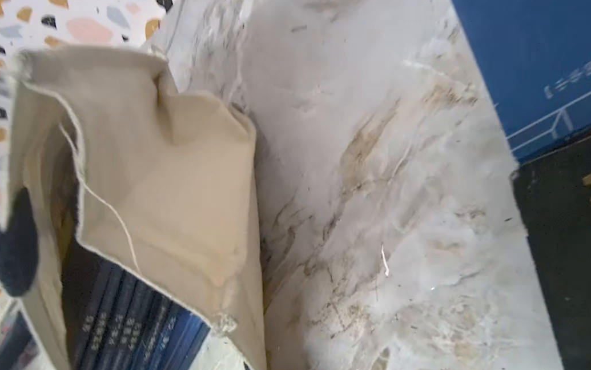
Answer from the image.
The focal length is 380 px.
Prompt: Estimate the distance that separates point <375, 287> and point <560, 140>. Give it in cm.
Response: around 12.3 centimetres

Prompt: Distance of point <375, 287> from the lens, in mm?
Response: around 223 millimetres

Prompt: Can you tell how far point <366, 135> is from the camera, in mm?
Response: around 257 millimetres

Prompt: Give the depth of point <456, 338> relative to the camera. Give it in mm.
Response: around 179 millimetres

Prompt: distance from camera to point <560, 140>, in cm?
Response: around 14.1 centimetres

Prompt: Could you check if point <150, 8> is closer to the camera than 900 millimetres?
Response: yes

